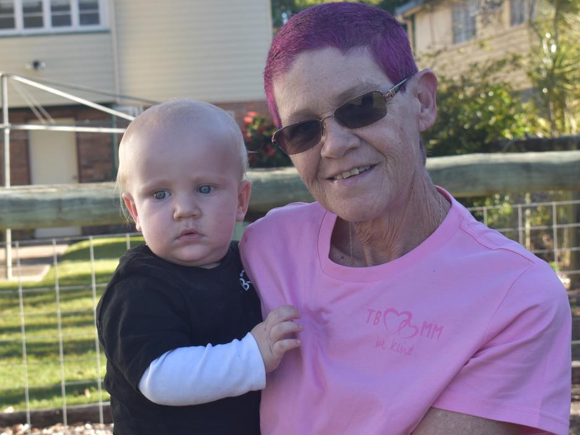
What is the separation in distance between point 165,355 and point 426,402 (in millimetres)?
679

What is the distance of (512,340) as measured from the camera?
1.71 metres

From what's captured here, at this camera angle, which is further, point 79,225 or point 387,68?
point 79,225

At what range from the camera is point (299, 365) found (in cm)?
202

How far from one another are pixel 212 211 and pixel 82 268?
9985 millimetres

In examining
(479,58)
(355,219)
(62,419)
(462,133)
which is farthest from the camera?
(479,58)

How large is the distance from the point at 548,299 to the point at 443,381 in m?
0.32

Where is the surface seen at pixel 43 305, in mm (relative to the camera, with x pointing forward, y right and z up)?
(9567, -3205, -1142)

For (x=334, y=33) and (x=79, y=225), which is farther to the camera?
(x=79, y=225)

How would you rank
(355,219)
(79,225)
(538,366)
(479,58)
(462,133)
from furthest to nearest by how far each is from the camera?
(479,58)
(462,133)
(79,225)
(355,219)
(538,366)

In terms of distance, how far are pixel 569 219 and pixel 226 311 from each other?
6.16 metres

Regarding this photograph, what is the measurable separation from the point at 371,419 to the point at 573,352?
182 inches

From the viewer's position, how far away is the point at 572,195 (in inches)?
260

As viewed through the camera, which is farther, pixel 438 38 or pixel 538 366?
pixel 438 38

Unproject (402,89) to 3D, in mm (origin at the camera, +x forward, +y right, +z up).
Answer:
(2013, 307, 350)

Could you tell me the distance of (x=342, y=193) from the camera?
2040 millimetres

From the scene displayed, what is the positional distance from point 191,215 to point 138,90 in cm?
1666

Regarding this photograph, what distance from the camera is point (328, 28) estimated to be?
193cm

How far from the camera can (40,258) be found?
14177 millimetres

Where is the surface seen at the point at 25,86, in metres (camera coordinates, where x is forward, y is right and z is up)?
(17.97, -6.44, 3.19)

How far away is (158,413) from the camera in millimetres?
2038

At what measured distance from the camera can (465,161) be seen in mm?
3507

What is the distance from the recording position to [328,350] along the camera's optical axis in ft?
6.48
